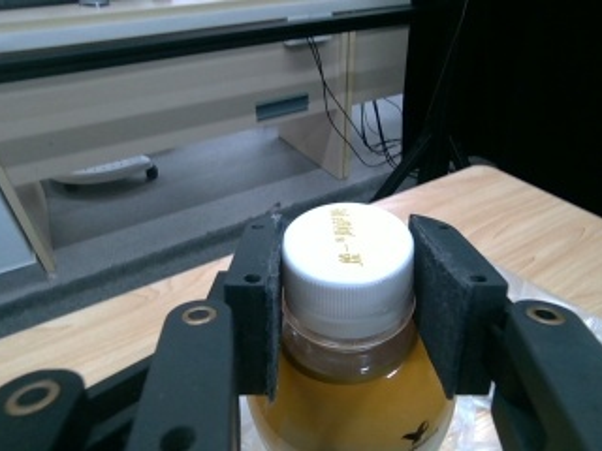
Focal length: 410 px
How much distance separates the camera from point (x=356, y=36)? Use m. 1.50 meters
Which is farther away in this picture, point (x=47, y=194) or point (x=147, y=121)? Point (x=47, y=194)
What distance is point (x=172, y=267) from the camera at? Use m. 1.36 meters
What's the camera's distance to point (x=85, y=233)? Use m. 1.52 meters
